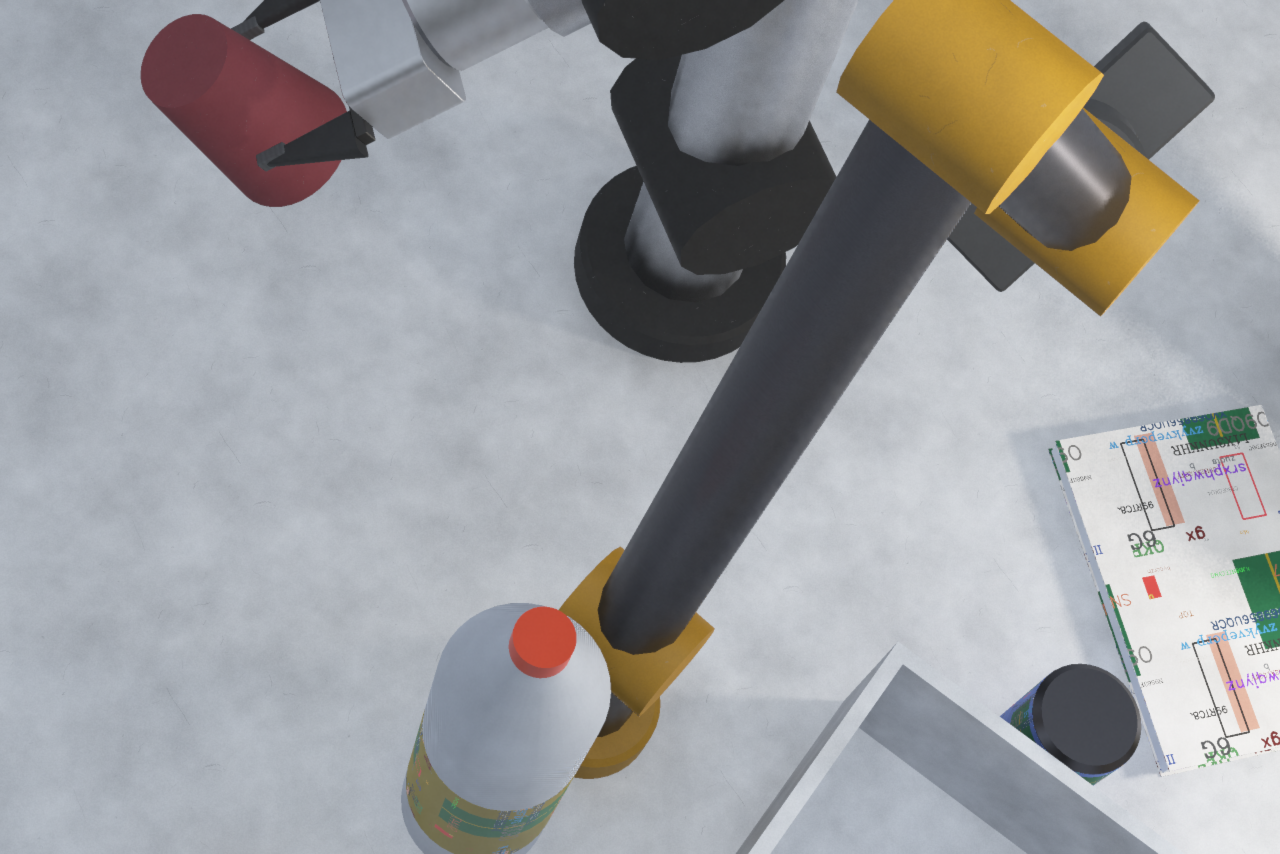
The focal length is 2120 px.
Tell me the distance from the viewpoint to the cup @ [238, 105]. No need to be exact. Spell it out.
One hundred centimetres
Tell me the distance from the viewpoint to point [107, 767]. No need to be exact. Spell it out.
One hundred twenty-three centimetres
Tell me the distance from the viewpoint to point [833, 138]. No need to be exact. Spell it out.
One hundred fifty centimetres
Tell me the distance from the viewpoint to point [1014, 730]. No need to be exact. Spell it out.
One hundred twenty-one centimetres
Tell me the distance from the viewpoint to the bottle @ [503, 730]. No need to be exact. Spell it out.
One hundred two centimetres
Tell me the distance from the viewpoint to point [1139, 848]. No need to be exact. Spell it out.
One hundred twenty-one centimetres
